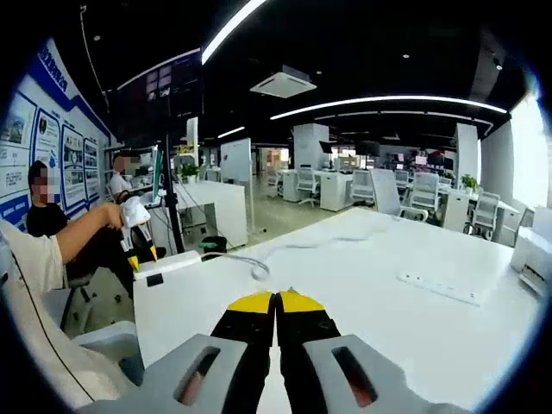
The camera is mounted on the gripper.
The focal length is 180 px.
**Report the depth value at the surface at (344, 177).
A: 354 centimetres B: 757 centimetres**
A: 354 centimetres

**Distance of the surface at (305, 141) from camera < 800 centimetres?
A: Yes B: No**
A: Yes

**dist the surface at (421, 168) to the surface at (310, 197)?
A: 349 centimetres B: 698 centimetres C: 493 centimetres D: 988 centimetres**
A: 349 centimetres

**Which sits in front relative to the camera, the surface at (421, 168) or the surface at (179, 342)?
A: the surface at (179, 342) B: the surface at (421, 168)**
A: the surface at (179, 342)

